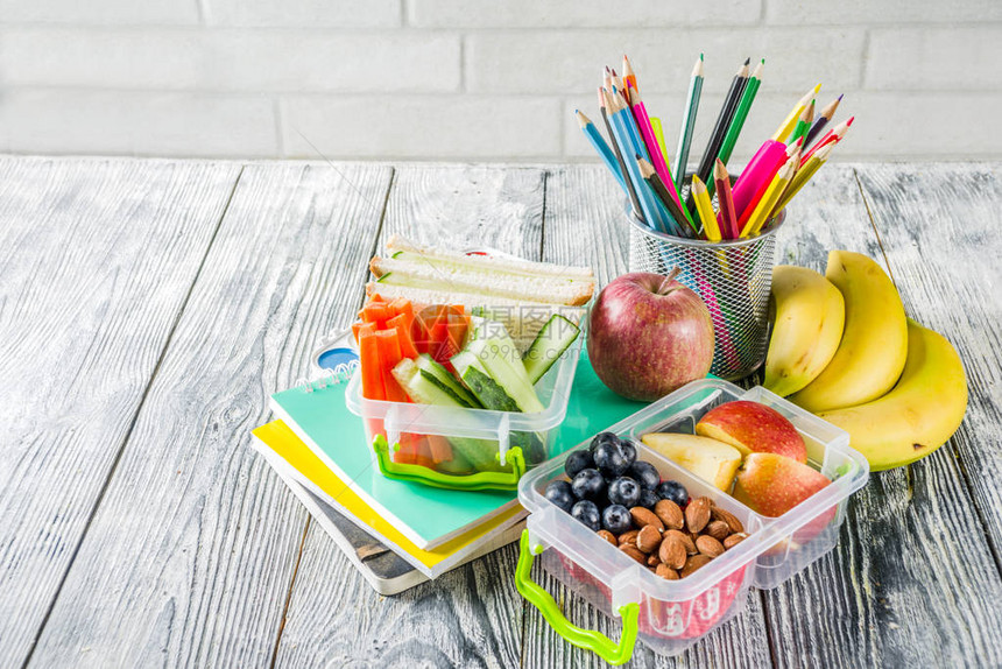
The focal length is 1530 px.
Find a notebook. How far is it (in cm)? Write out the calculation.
Position in the image: (418, 499)
Edges: (324, 460), (642, 405)
Size in pixels = √((642 − 324)² + (460 − 405)²) = 323 px
Actual size ≈ 18.6 cm
Distance from the camera = focal length × actual size ÷ size in pixels = 1530 × 18.6 ÷ 323 = 88.1 cm
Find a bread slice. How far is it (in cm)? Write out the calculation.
Position in the image: (487, 307)
Edges: (366, 286), (580, 323)
Size in pixels = √((580 − 366)² + (323 − 286)²) = 217 px
Actual size ≈ 13.1 cm
Distance from the camera = focal length × actual size ÷ size in pixels = 1530 × 13.1 ÷ 217 = 92.4 cm
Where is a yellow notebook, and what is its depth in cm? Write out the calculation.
Position in the image: (365, 514)
Edges: (258, 446), (474, 551)
Size in pixels = √((474 − 258)² + (551 − 446)²) = 240 px
Actual size ≈ 13.4 cm
Distance from the camera = focal length × actual size ÷ size in pixels = 1530 × 13.4 ÷ 240 = 85.4 cm
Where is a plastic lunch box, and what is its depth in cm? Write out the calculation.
Position in the image: (712, 582)
Edges: (530, 599), (862, 459)
Size in pixels = √((862 − 530)² + (599 − 459)²) = 360 px
Actual size ≈ 18.5 cm
Distance from the camera = focal length × actual size ÷ size in pixels = 1530 × 18.5 ÷ 360 = 78.6 cm
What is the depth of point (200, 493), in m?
0.882
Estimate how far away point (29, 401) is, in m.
0.966
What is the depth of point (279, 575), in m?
0.822
